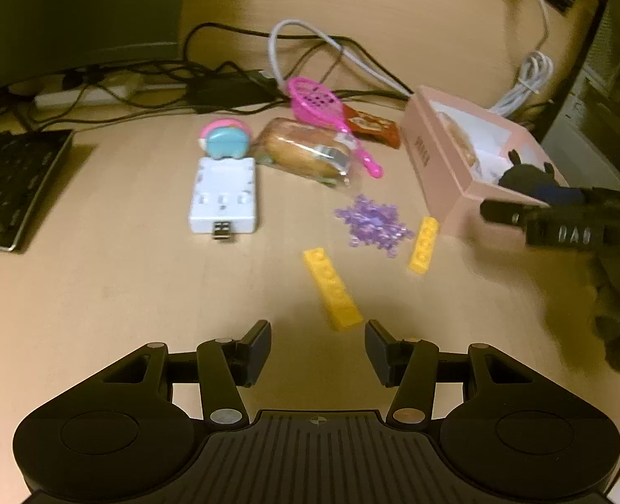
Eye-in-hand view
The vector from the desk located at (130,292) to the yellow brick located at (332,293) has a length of fourteen centimetres.
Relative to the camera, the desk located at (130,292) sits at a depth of eighteen centimetres.
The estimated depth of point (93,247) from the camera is twenty centimetres.
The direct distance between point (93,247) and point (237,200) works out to twelve centimetres.
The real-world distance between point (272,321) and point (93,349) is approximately twelve centimetres.
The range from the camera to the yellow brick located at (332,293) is twenty centimetres.
